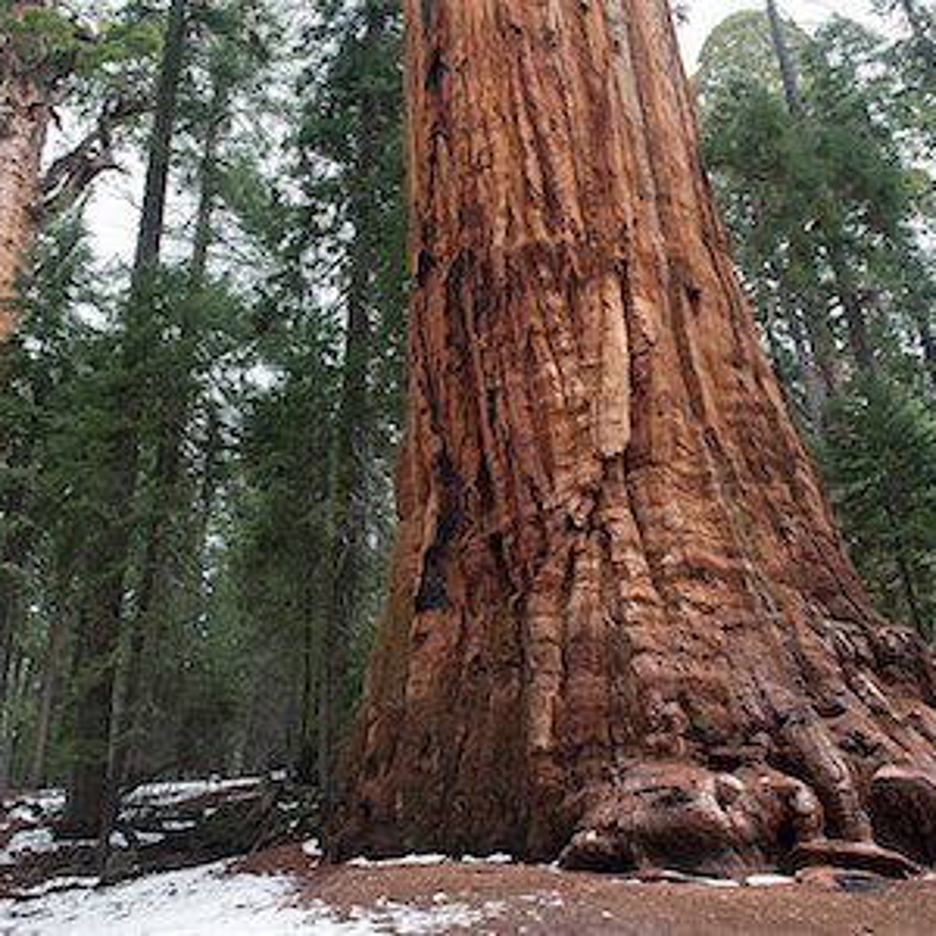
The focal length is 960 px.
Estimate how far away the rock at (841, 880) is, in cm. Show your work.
Edge pixels: (794, 874), (884, 883)
Real size ≈ 33.3 cm
Size in the image = √((884 − 794)² + (883 − 874)²) = 90 px
Distance from the camera = focal length × real size ÷ size in the image = 960 × 33.3 ÷ 90 = 355.2 cm
